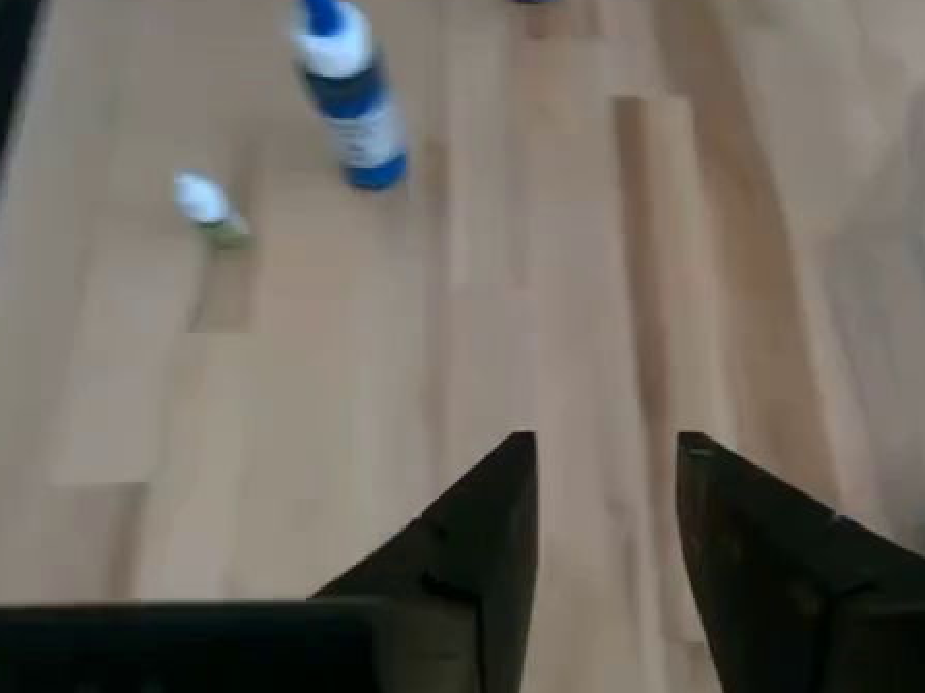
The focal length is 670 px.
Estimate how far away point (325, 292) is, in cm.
32.8
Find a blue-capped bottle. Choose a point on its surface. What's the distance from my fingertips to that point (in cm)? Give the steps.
Where the fingertips would meet: pixel (615, 458), depth ≈ 10.9 cm
Blue-capped bottle: pixel (334, 34), depth ≈ 26.0 cm
Ahead = object depth − fingertip depth = 26.0 − 10.9 = 15.1 cm
Right of the fingertips ≈ -9.5 cm
Down from the fingertips ≈ -14.0 cm
Straight-line distance = √(ahead² + right² + down²) = √(15.1² + (-9.5)² + (-14.0)²) = 22.7 cm
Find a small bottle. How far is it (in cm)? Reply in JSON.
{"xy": [199, 197], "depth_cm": 29.7}
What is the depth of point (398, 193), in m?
0.349
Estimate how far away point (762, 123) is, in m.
0.374
